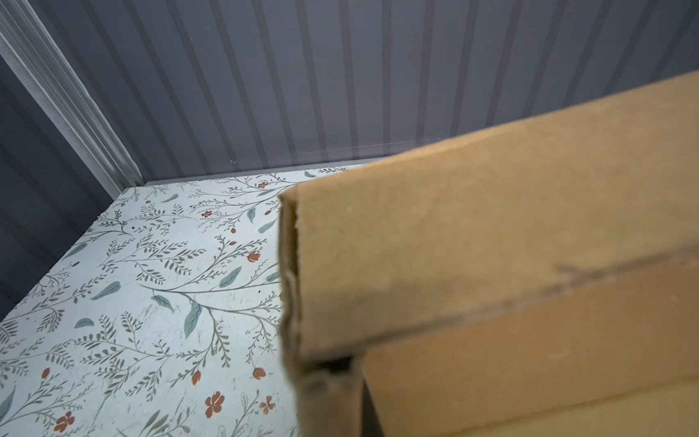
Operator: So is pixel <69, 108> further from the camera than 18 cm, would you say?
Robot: Yes.
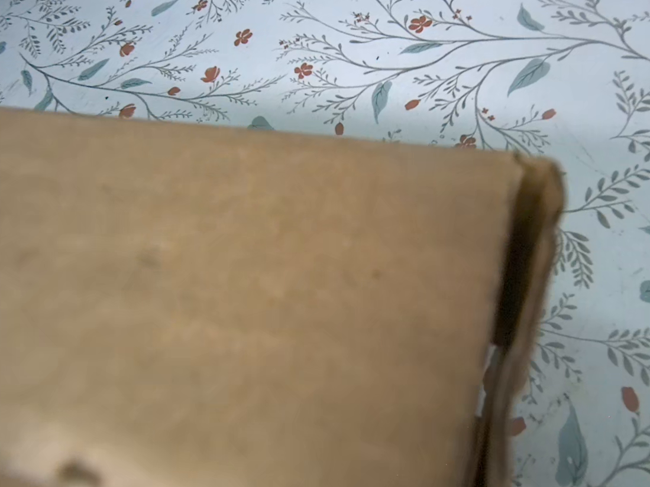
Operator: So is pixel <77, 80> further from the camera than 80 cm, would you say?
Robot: No.
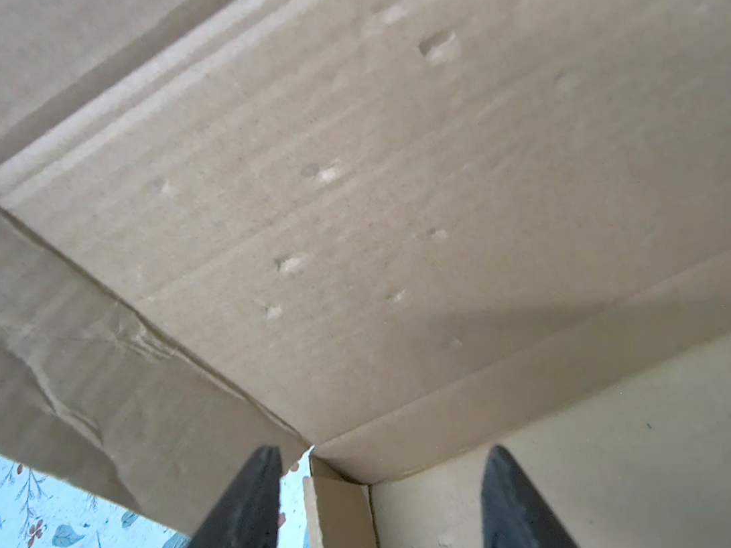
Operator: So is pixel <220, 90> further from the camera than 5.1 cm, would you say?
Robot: Yes.
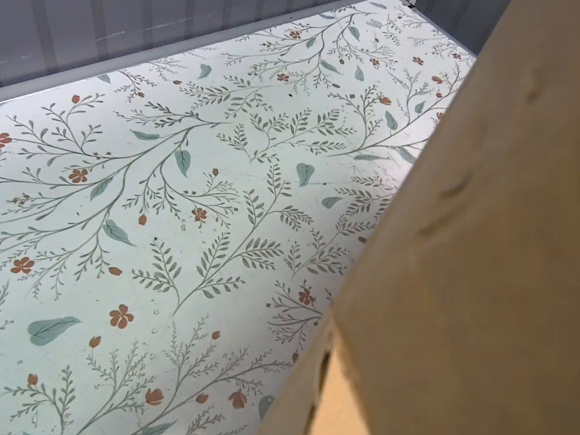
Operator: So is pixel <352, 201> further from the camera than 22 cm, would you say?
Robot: Yes.
